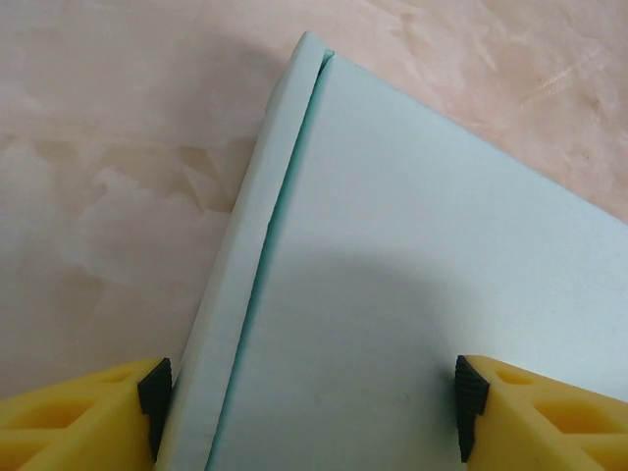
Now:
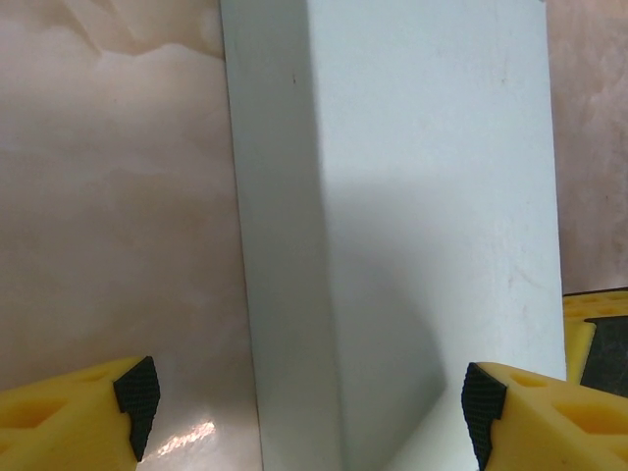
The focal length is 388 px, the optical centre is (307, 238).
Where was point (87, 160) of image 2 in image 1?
[176, 296]
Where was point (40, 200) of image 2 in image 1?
[133, 327]
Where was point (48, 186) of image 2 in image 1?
[142, 316]
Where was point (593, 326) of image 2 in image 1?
out of view
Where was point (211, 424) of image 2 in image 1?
out of view
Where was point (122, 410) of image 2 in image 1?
on the gripper
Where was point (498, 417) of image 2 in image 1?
on the gripper
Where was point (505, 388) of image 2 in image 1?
on the gripper
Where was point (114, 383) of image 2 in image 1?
on the gripper
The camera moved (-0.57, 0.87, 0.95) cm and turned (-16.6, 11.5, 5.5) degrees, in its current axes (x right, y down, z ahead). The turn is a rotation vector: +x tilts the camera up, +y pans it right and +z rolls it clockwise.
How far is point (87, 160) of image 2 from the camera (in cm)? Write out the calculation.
In image 1: (176, 296)
Lens distortion: small
With the camera's turn undone = (176, 296) rotated by (16.6, -11.5, -5.5) degrees = (84, 200)
Disparity in y = 200 - 160 = 40 px
Pixels from centre = 200 - 238 = -38 px
Depth = (focal length * move down - pixels from centre * move ahead) / disparity = (388 * 0.87 - (-38) * 0.95) / 40 = (337.56 - (-36.1)) / 40 = 373.66 / 40 = 9.3 cm
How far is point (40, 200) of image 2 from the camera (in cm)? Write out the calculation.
In image 1: (133, 327)
Lens distortion: small
With the camera's turn undone = (133, 327) rotated by (16.6, -11.5, -5.5) degrees = (41, 238)
Disparity in y = 238 - 200 = 38 px
Pixels from centre = 238 - 238 = 0 px
Depth = (focal length * move down - pixels from centre * move ahead) / disparity = (388 * 0.87 - 0 * 0.95) / 38 = (337.56 - 0) / 38 = 337.56 / 38 = 8.9 cm
